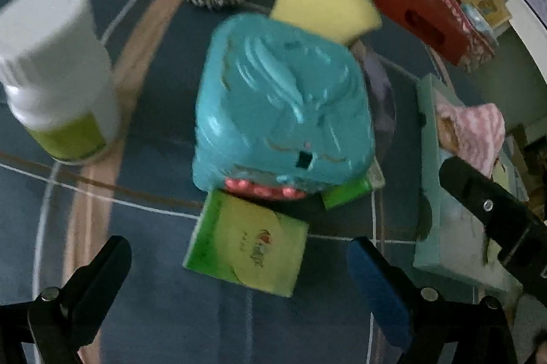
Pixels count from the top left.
Prompt: A scanner reads this picture one horizontal line at a time, beginning with the top line. Which of the green tissue pack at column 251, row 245 or the yellow sponge does it reach first?
Response: the yellow sponge

Prompt: Facing the camera, which way do I nudge the green tissue pack so it gets nearer the white pill bottle at column 42, row 48, my right or left?
Response: right

Prompt: Suppose the white pill bottle at column 42, row 48 stays put and the yellow sponge gets nudged toward it. Seen from the camera, does the yellow sponge slide left or right?
Response: left

